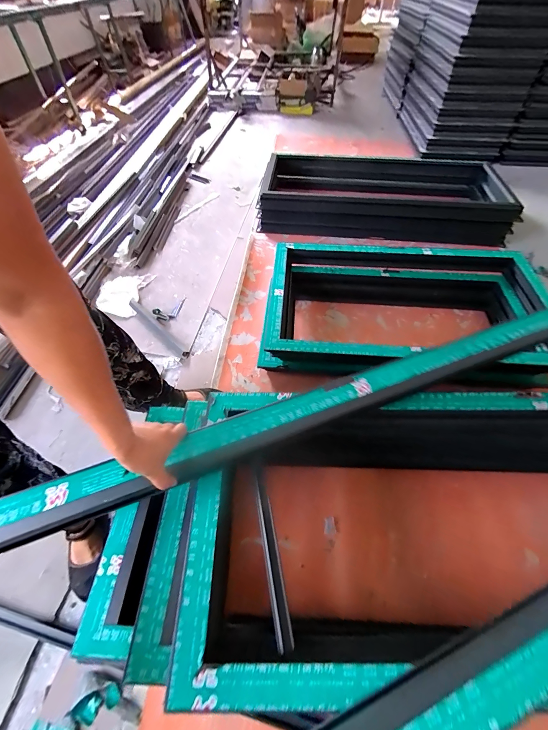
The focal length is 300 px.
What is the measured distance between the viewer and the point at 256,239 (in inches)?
61.35

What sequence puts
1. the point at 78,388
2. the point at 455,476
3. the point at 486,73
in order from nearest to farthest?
the point at 78,388 → the point at 455,476 → the point at 486,73

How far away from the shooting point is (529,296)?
112.9cm

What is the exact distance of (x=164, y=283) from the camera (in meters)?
1.37

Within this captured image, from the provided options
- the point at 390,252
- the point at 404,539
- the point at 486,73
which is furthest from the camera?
the point at 486,73

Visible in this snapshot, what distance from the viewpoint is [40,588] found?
2.343 feet

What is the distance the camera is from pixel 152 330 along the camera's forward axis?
1.19m

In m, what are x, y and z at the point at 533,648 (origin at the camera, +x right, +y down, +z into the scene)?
(0.322, 0.353, 0.369)

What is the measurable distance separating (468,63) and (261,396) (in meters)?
2.46

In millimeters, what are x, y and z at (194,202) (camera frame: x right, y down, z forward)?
(-502, -1026, 1879)

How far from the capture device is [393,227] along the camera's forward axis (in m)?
1.51

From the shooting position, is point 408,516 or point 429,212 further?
point 429,212

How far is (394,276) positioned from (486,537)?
92.6 cm

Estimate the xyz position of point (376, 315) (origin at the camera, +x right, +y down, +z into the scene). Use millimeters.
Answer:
(426, -208, 1235)

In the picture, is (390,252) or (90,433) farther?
(390,252)

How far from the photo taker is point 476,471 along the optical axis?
855mm

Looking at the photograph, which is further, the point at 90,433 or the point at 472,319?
the point at 472,319

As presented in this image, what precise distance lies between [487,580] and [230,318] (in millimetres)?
1104

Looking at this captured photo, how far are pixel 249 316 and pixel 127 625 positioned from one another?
39.35 inches

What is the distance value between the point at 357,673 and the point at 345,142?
2.82m

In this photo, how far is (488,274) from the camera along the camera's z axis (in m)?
1.19

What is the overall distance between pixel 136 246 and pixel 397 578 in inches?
66.89

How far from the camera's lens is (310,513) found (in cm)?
78.7
